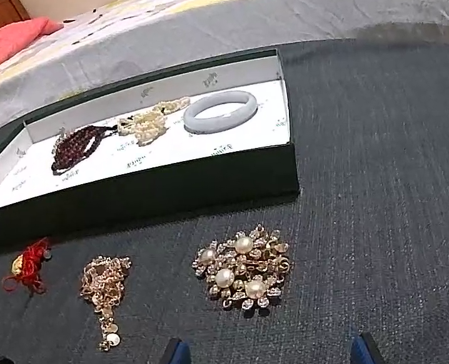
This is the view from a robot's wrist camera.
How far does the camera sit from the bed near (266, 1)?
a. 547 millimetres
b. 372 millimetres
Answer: a
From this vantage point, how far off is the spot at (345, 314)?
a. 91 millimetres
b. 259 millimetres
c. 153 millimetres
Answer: c
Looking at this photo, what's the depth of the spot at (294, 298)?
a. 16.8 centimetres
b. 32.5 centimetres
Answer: a
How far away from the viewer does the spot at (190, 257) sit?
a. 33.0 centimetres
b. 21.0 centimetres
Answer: b
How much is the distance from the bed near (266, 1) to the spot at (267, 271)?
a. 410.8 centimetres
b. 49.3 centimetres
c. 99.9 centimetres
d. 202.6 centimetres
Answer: b
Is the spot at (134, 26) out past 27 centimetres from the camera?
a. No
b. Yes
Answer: b
